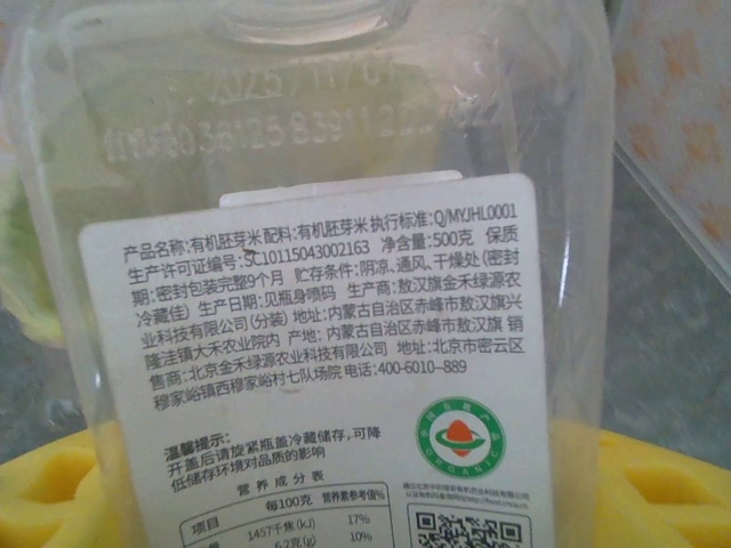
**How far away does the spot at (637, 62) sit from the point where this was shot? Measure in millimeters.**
528

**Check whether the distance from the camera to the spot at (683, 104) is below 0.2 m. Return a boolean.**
False

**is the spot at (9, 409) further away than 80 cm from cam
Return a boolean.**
False

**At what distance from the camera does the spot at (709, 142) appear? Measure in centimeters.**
46.4

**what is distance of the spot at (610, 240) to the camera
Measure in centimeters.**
48.2

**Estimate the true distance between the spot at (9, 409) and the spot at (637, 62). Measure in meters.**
0.864

